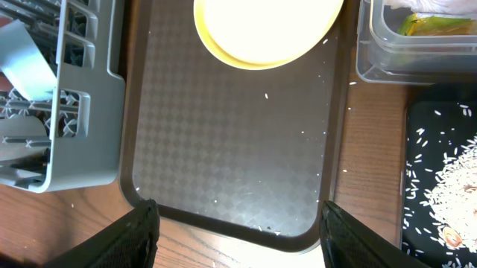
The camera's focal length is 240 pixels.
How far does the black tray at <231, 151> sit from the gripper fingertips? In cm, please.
Approximately 22.2 cm
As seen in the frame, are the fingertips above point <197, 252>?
Yep
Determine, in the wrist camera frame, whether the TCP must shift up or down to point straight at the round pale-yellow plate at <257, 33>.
Up
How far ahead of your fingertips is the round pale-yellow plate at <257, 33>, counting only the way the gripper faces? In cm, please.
Approximately 25.8 cm
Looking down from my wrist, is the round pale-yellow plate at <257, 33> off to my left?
Nope
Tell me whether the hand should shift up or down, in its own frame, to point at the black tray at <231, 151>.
Down
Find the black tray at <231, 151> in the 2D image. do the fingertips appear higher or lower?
Lower
